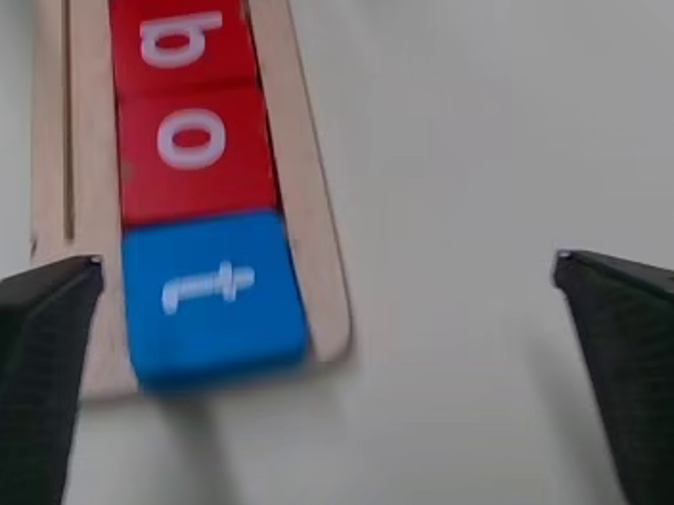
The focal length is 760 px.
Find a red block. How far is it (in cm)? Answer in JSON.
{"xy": [192, 150], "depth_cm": 15.2}
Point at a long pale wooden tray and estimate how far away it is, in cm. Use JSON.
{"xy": [77, 217], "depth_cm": 15.3}
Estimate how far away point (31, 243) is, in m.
0.154
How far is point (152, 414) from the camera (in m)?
0.140
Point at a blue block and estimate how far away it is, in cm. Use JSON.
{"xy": [213, 299], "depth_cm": 13.7}
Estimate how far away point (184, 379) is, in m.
0.133
